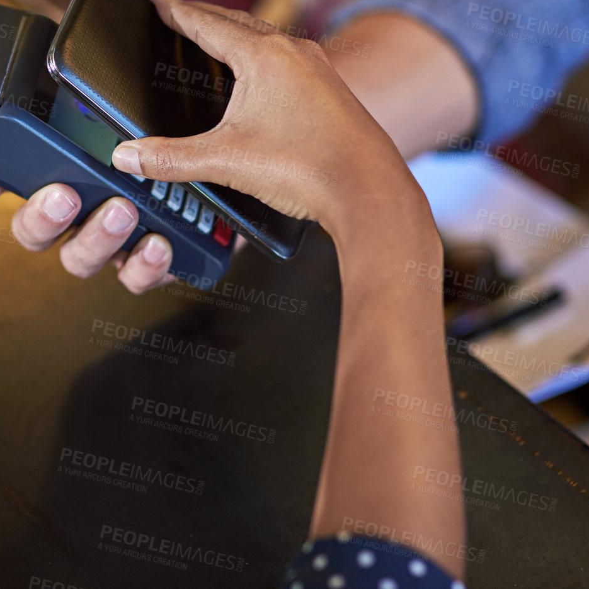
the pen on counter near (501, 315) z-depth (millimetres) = 761
